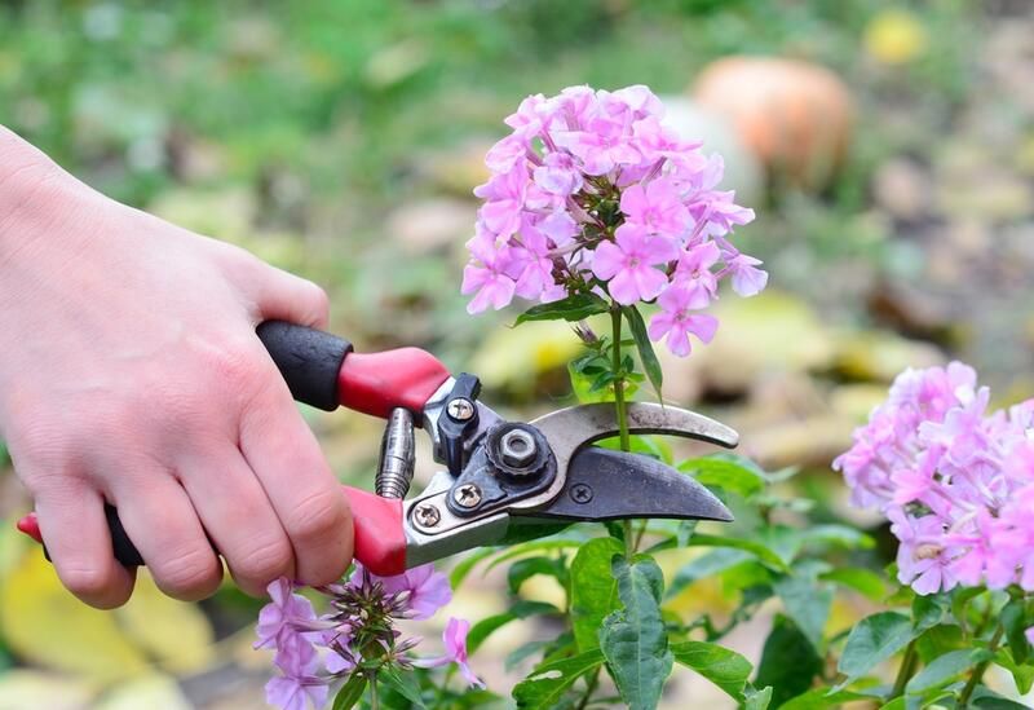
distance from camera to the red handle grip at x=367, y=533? around 59.8 cm
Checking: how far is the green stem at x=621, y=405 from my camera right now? around 62.3 cm
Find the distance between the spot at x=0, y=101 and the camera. around 161.3 cm
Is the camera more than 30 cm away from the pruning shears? yes
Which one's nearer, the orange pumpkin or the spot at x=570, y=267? the spot at x=570, y=267
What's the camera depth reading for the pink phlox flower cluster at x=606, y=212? around 59.5 cm
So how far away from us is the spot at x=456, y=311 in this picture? around 138.6 cm
